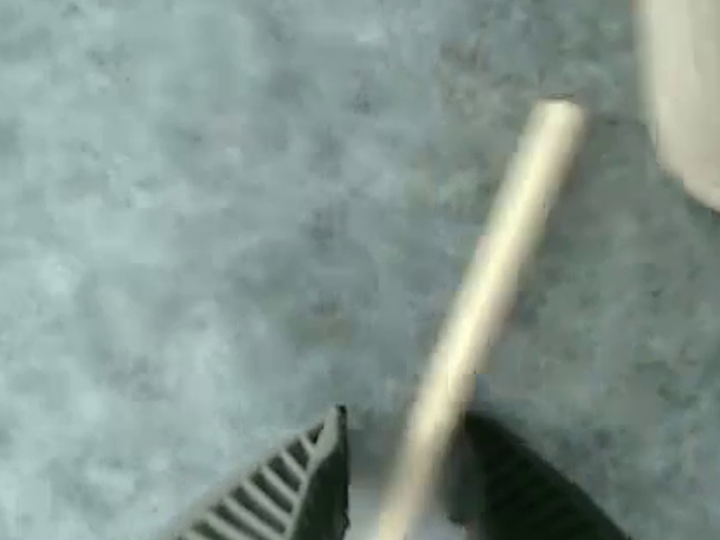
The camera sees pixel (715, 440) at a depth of 11.8 cm.
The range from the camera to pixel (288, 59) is 12.3 cm.
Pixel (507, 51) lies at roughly 11.9 cm from the camera.
